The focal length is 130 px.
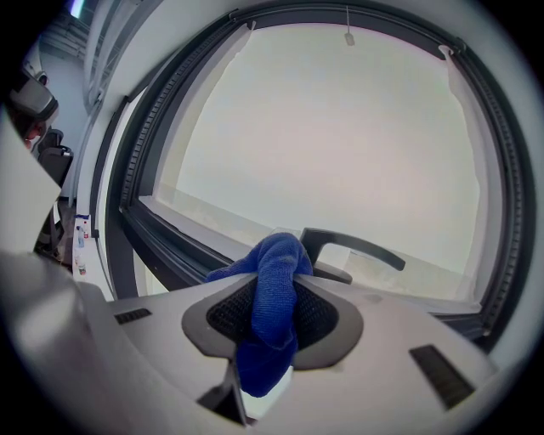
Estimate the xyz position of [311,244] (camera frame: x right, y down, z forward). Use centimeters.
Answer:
(4.0, 3.3, 13.5)

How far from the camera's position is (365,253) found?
0.118 metres

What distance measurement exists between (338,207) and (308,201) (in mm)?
40

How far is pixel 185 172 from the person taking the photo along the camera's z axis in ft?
0.779

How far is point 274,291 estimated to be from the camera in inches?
3.14

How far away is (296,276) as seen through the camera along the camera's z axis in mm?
93

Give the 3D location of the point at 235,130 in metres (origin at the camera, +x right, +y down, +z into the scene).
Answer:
(-0.070, -0.152, 0.205)

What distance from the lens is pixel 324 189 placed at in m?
0.163

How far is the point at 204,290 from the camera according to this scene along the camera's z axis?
6.5 centimetres

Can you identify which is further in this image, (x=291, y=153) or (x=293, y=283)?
(x=291, y=153)

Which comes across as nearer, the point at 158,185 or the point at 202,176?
the point at 202,176

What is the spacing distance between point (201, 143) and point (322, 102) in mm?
241

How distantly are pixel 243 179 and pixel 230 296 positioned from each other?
168 mm

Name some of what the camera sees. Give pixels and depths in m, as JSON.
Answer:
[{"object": "blue cloth", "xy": [274, 327], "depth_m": 0.068}]

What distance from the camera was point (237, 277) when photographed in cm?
9.3

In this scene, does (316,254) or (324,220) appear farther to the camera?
(324,220)

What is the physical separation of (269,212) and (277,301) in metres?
0.123

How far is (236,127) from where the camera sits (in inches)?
8.06
